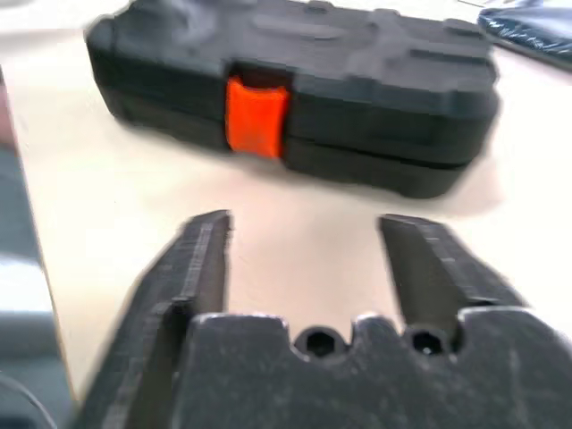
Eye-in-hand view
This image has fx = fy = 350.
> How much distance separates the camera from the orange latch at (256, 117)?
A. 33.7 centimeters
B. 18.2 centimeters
B
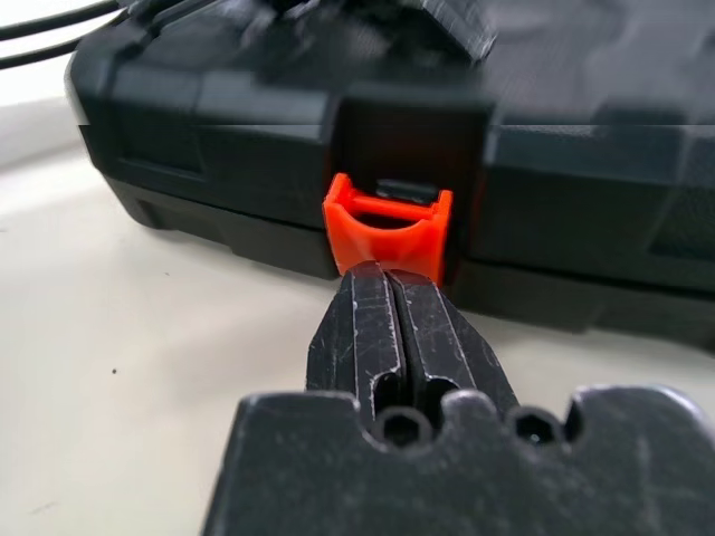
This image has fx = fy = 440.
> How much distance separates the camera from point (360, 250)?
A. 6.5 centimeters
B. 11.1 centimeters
B
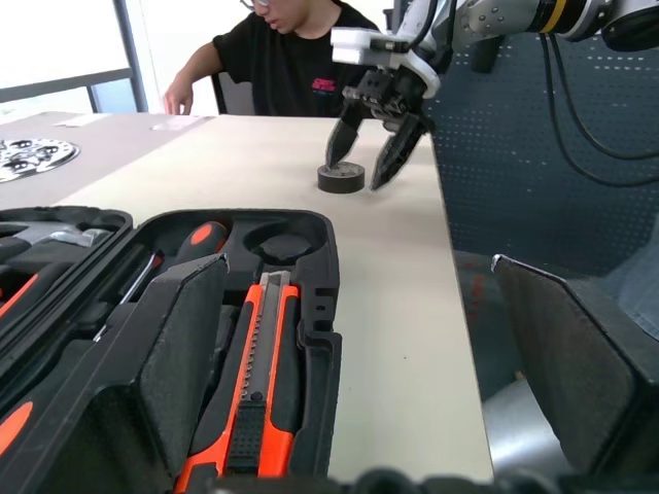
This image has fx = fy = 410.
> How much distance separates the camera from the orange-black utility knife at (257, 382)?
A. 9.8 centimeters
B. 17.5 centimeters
B
